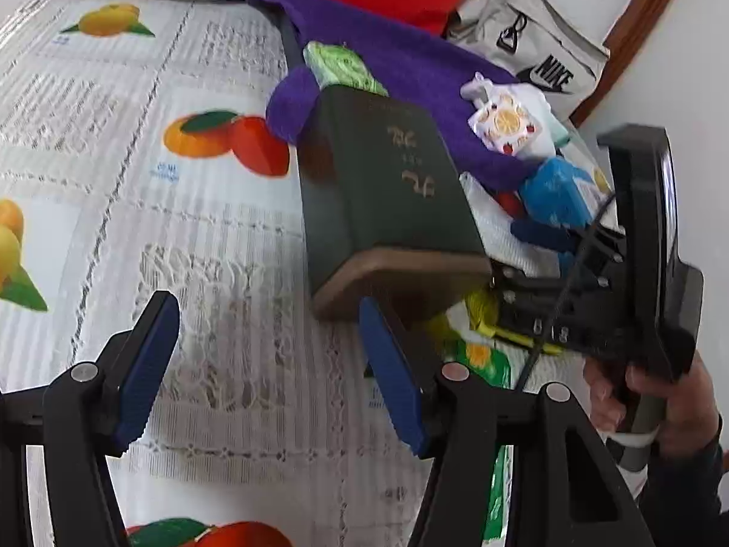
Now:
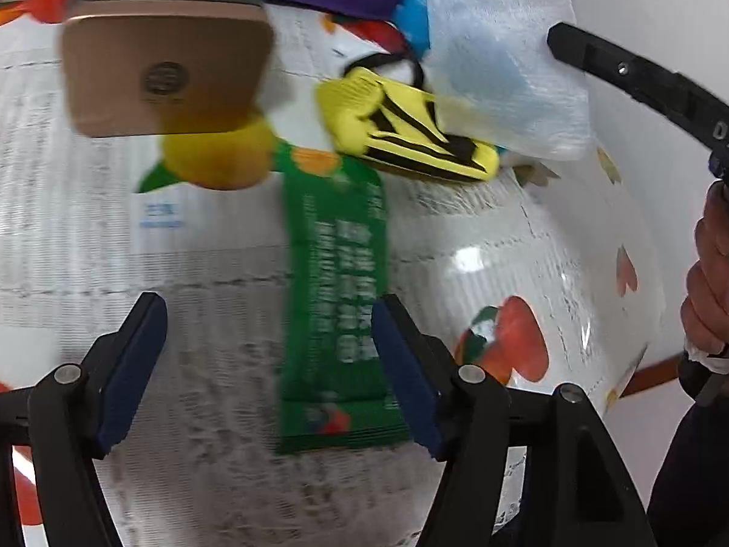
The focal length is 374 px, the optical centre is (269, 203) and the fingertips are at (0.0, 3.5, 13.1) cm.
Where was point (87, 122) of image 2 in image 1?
[328, 312]
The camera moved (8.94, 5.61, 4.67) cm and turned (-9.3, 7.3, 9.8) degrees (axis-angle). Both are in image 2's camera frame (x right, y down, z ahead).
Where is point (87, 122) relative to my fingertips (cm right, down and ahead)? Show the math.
In image 1: (328, 312)
Lens distortion: too large to triangulate
Depth by eye ≈ 14.0 cm
Right of the camera ≈ -7.6 cm
Down from the camera ≈ -3.4 cm
From the fingertips = (right, down, depth) - fingertips = (-7.6, -3.4, 14.0) - (0.0, 3.5, 13.1) = (-7.6, -6.9, 0.9) cm
Between the fingers? no
